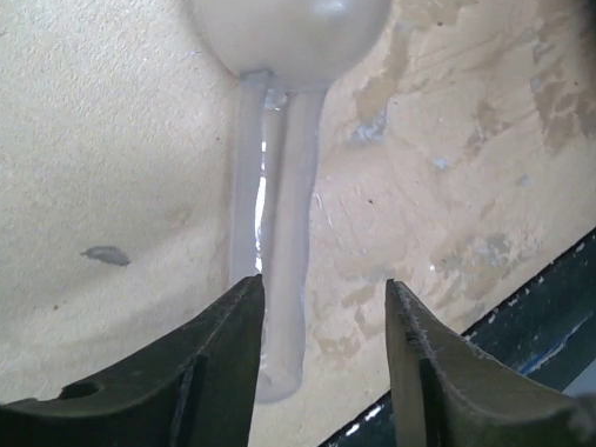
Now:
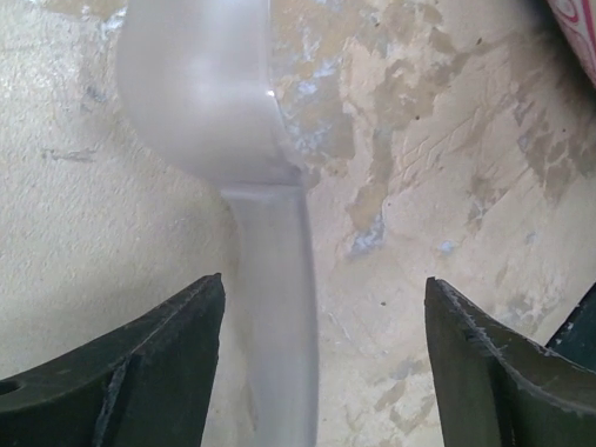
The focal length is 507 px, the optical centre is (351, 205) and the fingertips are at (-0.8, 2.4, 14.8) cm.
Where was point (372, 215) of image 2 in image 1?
[377, 108]
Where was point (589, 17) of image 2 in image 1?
out of view
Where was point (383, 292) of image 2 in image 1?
[373, 189]
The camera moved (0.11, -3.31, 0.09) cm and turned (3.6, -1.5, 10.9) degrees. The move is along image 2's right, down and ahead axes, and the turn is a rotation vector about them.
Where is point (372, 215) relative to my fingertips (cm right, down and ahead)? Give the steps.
Match in image 1: (377, 108)
Lens distortion: small
Corrected for the turn = (377, 108) rotated by (-3.6, 1.5, -10.9) degrees = (374, 136)
Shift in y = 136 − 215 = -79 px
Pixels from centre = 136 − 205 = -69 px
Depth = (focal length × move down − pixels from centre × move ahead) / shift = (507 × (-3.31) − (-69) × 0.09) / (-79) = (-1678.17 − (-6.21)) / (-79) = -1671.96 / (-79) = 21.2 cm
Right of the camera = (x − centre x) × depth / focal length = (372 − 351) × 21.2 / 507 = 0.9 cm
Down from the camera = (y − centre y) × depth / focal length = (215 − 205) × 21.2 / 507 = 0.4 cm
From the fingertips = (right, down, depth) − fingertips = (0.9, 0.4, 21.2) − (-0.8, 2.4, 14.8) = (1.7, -2.0, 6.4) cm
Between the fingers? no
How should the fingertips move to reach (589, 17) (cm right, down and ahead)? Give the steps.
Match in image 1: out of view, so can't triangulate
Estimated depth ≈ 20.5 cm
Right of the camera = (x − centre x) × depth / focal length = (589 − 351) × 20.5 / 507 = 9.6 cm
Down from the camera = (y − centre y) × depth / focal length = (17 − 205) × 20.5 / 507 = -7.6 cm
From the fingertips = (right, down, depth) − fingertips = (9.6, -7.6, 20.5) − (-0.8, 2.4, 14.8) = (10.4, -10.0, 5.7) cm
Between the fingers? no
